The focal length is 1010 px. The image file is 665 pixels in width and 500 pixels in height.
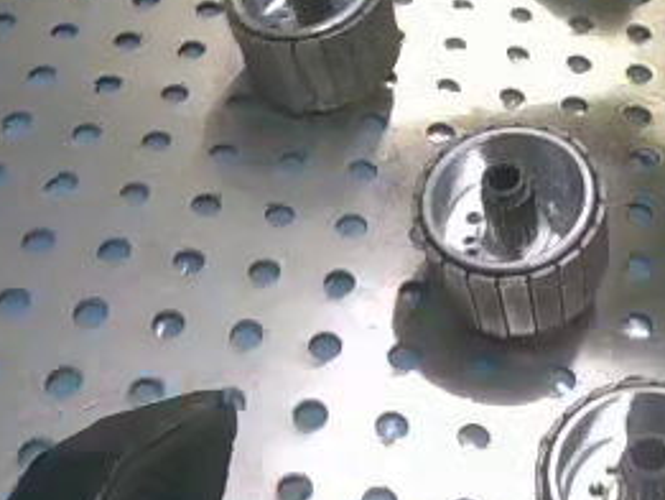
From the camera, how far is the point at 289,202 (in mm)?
213

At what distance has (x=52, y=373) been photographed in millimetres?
188

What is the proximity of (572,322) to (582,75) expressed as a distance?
0.241 ft

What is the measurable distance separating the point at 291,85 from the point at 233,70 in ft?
0.066

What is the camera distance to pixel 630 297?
0.646 ft

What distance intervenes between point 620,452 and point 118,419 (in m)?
0.089

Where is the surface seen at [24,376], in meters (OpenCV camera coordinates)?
(-0.055, 0.023, 0.188)

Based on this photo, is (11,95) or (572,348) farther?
(11,95)

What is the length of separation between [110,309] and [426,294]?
0.198 ft

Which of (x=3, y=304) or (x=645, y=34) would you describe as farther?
(x=645, y=34)

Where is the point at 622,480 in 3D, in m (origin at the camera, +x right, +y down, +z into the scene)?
(0.045, 0.036, 0.149)

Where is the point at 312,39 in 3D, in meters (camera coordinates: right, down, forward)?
(-0.004, -0.044, 0.217)

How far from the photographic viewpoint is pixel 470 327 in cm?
19.2

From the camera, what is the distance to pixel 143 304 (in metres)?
0.197

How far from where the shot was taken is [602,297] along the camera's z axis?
19.7 cm

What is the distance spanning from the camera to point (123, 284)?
201mm

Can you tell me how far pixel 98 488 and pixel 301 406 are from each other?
10.7 cm

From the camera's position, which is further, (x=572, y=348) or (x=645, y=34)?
(x=645, y=34)

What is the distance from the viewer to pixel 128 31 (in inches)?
9.72

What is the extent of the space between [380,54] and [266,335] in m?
0.074

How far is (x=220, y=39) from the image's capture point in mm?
246
